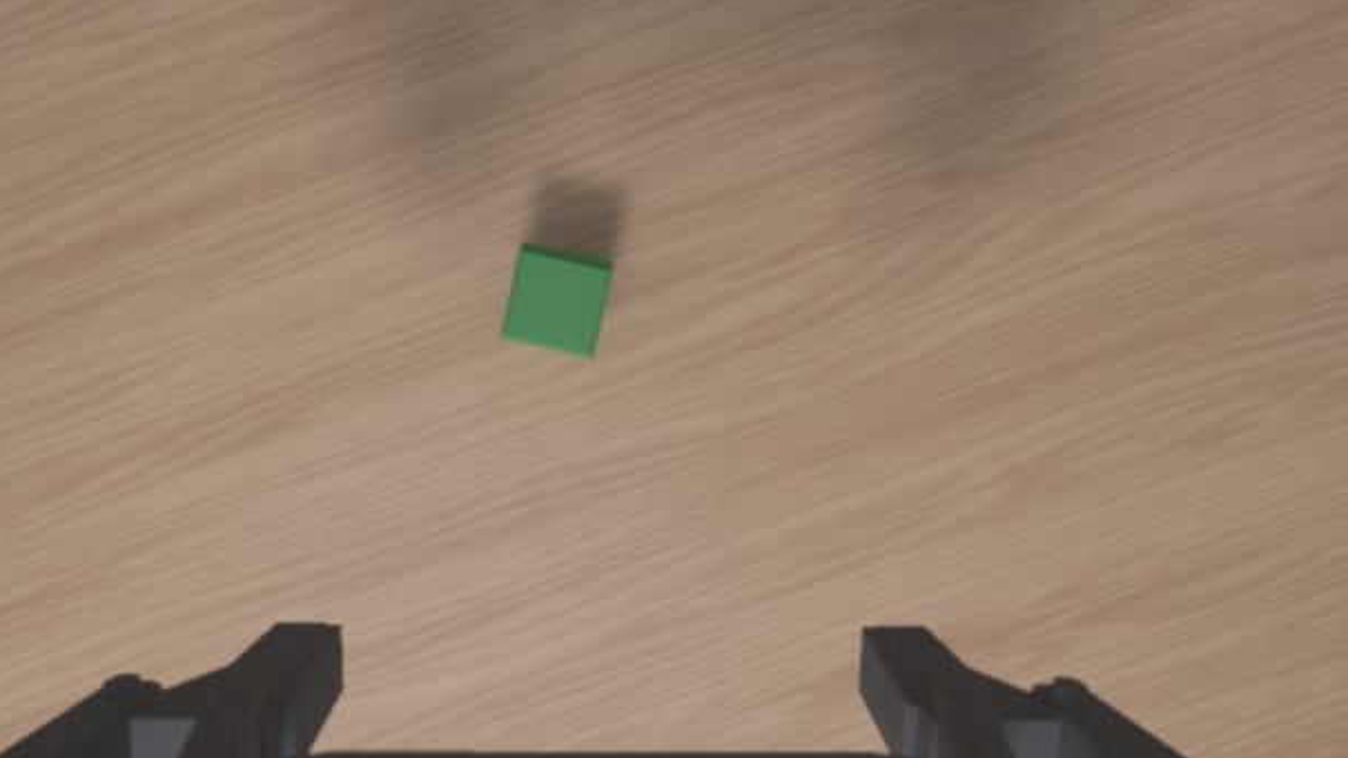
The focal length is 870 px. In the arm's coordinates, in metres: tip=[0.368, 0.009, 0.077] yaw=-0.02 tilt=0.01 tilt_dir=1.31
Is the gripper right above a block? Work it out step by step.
Block: pixel (558, 299)
Going straight down, the gripper lands at: (605, 483)
Gap right in the image ≈ -0.012 m
Gap up in the image ≈ 0.052 m
Image right, in the arm's axes = (cos(yaw), sin(yaw)) = (cos(-0.02), sin(-0.02)) = (1.000, -0.020)
Image up, in the arm's axes = (-sin(yaw), cos(yaw)) = (0.020, 1.000)
Move = gap right × image right + gap up × image up = -0.012 × (1.000, -0.020) + 0.052 × (0.020, 1.000) = (-0.011, 0.052) m
Goal = tip + move = (0.368, 0.009) + (-0.011, 0.052) = (0.357, 0.061) m
Length of the move = √((-0.011)² + 0.052²) = 0.053 m
Lined up (within 0.02 m)? 0.053 ≥ 0.02, so no
